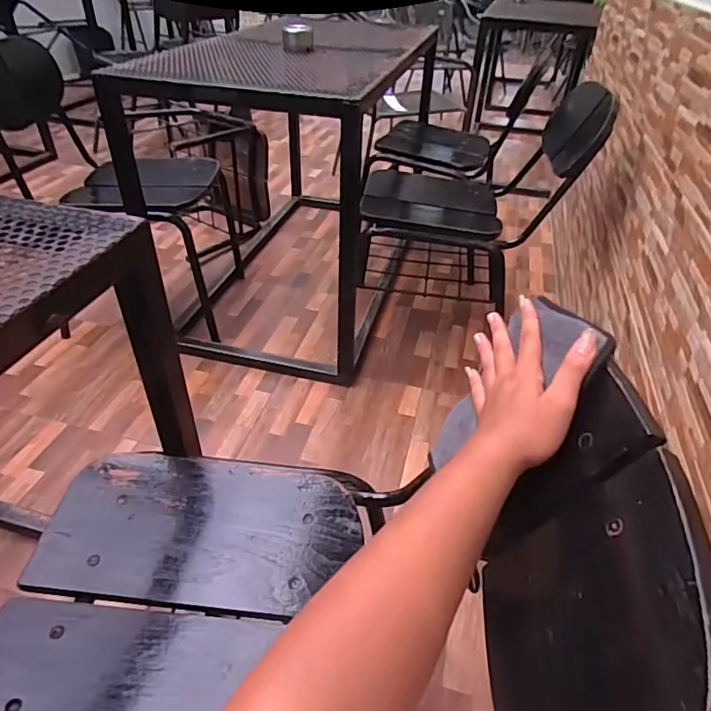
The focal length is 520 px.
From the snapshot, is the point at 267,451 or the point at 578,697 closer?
the point at 578,697

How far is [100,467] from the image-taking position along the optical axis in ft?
2.21

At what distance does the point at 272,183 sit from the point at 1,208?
2.10 metres

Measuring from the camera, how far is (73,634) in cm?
53.8

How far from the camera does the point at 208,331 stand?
60.88 inches

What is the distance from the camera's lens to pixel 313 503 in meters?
0.67

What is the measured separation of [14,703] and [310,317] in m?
1.29

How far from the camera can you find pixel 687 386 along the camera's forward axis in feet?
2.49

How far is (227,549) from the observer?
2.022 ft

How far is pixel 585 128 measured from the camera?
1.25 metres

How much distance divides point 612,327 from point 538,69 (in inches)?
33.54

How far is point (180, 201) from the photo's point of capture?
1407 mm

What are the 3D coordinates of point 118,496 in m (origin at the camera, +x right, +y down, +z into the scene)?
(-0.300, 0.178, 0.651)

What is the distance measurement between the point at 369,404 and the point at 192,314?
0.62 metres

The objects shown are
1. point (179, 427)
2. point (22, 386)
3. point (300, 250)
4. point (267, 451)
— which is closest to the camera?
point (179, 427)

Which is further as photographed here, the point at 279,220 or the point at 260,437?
the point at 279,220

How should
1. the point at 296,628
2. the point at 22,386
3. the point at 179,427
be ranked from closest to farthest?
the point at 296,628 < the point at 179,427 < the point at 22,386

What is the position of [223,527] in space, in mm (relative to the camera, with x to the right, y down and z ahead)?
(-162, 212, 634)

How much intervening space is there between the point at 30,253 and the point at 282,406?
920 mm

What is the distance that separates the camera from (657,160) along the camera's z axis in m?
1.08

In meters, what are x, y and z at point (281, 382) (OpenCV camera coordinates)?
(-0.207, 0.074, 1.434)

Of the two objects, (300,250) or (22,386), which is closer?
(22,386)

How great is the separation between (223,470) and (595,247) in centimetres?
124.6
